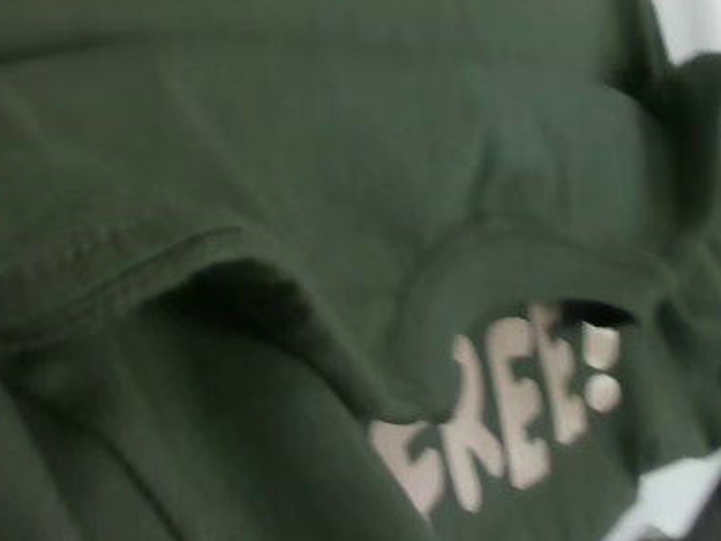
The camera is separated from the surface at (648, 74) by 0.583 meters.
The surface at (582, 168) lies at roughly 0.464 meters from the camera.
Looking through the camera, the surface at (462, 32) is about 0.393 meters away.
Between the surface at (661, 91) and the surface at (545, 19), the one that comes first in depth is the surface at (545, 19).
